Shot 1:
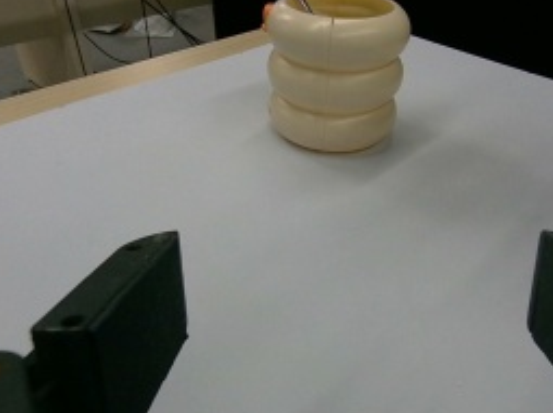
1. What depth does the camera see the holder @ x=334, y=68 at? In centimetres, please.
31.6 centimeters.
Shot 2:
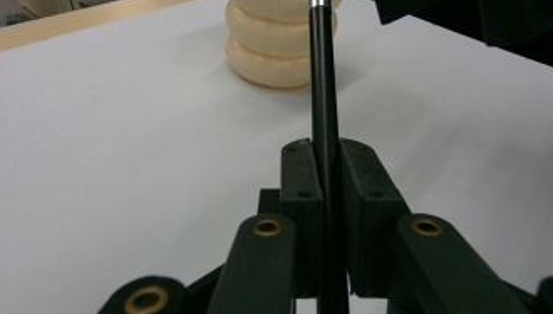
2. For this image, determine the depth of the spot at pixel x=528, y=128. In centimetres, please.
33.3 centimeters.
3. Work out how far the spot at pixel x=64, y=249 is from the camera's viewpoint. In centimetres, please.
20.9 centimeters.
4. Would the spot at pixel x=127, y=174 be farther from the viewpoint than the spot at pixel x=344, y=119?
No.
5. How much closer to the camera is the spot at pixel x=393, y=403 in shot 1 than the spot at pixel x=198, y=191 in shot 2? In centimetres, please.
4.7 centimeters.
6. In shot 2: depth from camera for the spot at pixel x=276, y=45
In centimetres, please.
30.3 centimeters.
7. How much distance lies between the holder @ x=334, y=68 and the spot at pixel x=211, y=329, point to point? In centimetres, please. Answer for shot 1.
18.9 centimeters.
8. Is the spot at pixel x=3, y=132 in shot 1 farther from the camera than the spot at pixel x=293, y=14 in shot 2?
Yes.
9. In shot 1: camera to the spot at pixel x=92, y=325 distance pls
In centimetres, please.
6.5 centimeters.
